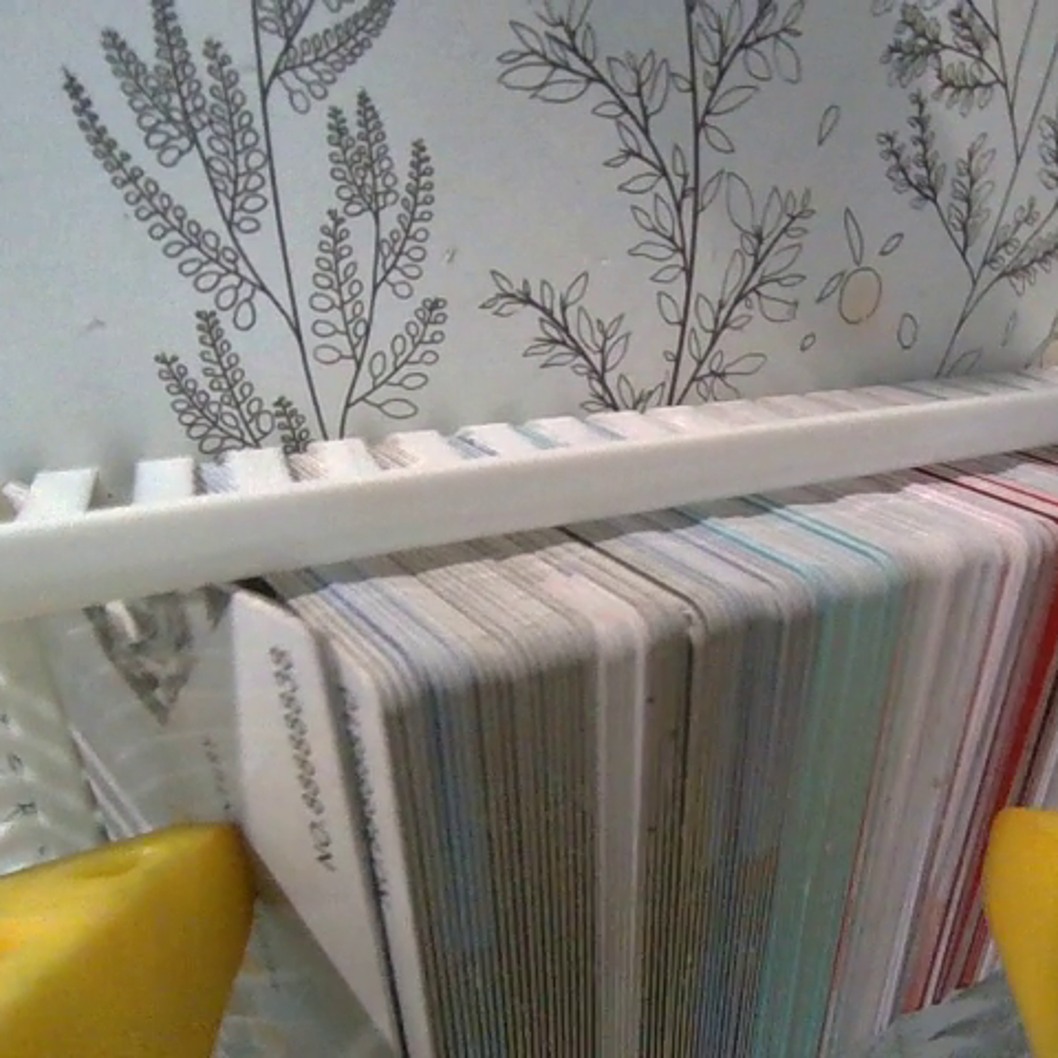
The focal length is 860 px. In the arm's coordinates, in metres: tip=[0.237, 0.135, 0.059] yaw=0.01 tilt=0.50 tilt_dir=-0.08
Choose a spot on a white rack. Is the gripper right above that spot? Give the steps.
White rack: pixel (558, 497)
Spot straight below the gripper: (619, 856)
Error right in the picture ≈ -0.001 m
Error up in the picture ≈ 0.039 m
Picture right, in the arm's axes = (cos(yaw), sin(yaw)) = (cos(0.01), sin(0.01)) = (1.000, 0.010)
Picture up, in the arm's axes = (-sin(yaw), cos(yaw)) = (-0.010, 1.000)
Move = error right * picture right + error up * picture up = -0.001 * (1.000, 0.010) + 0.039 * (-0.010, 1.000) = (-0.001, 0.039) m
Goal = tip + move = (0.237, 0.135) + (-0.001, 0.039) = (0.236, 0.174) m
Length of the move = sqrt((-0.001)^2 + 0.039^2) = 0.039 m
Lined up (within 0.02 m)? 0.039 >= 0.02, so no
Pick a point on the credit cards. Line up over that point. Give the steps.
Credit cards: pixel (779, 750)
Spot straight below the gripper: (619, 856)
Error right in the picture ≈ 0.014 m
Error up in the picture ≈ 0.014 m
Picture right, in the arm's axes = (cos(yaw), sin(yaw)) = (cos(0.01), sin(0.01)) = (1.000, 0.010)
Picture up, in the arm's axes = (-sin(yaw), cos(yaw)) = (-0.010, 1.000)
Move = error right * picture right + error up * picture up = 0.014 * (1.000, 0.010) + 0.014 * (-0.010, 1.000) = (0.014, 0.014) m
Goal = tip + move = (0.237, 0.135) + (0.014, 0.014) = (0.251, 0.149) m
Length of the move = sqrt(0.014^2 + 0.014^2) = 0.01980 m
Lined up already (within 0.02 m)? 0.01980 < 0.02, so yes
